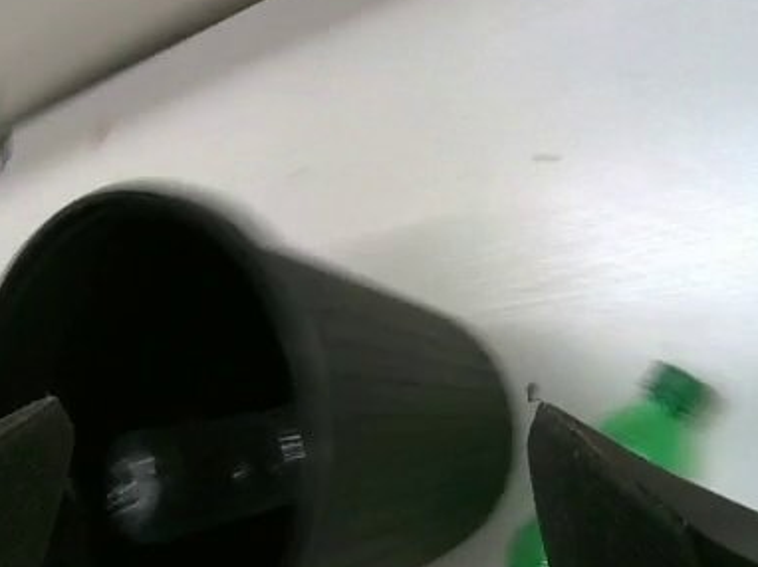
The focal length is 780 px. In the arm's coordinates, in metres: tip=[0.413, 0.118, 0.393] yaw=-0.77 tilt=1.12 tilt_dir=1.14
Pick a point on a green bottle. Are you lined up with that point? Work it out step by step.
Green bottle: at (653, 427)
Going straight down, the gripper lands at: (673, 425)
Error right in the image ≈ -0.009 m
Error up in the image ≈ -0.001 m
Image right, in the arm's axes = (cos(yaw), sin(yaw)) = (cos(-0.77), sin(-0.77)) = (0.718, -0.696)
Image up, in the arm's axes = (-sin(yaw), cos(yaw)) = (0.696, 0.718)
Move = error right × image right + error up × image up = -0.009 × (0.718, -0.696) + (-0.001) × (0.696, 0.718) = (-0.007, 0.006) m
Target = tip + move = (0.413, 0.118) + (-0.007, 0.006) = (0.406, 0.124) m
Length of the move = √((-0.007)² + 0.006²) = 0.009 m
Lined up (within 0.02 m)? 0.009 < 0.02, so yes
